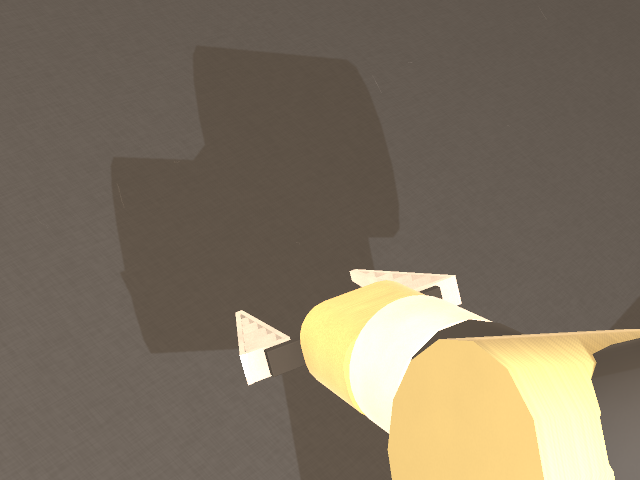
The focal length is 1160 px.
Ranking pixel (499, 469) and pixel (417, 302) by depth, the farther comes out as pixel (417, 302).
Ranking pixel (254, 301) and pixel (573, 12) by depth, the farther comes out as pixel (573, 12).
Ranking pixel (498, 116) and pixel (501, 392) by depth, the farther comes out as pixel (498, 116).
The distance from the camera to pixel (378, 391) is 49.4 cm.
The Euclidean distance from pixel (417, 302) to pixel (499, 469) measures 14.6 cm.
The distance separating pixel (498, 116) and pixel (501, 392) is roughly 80.1 cm.
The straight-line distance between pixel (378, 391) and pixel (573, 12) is 98.5 cm.
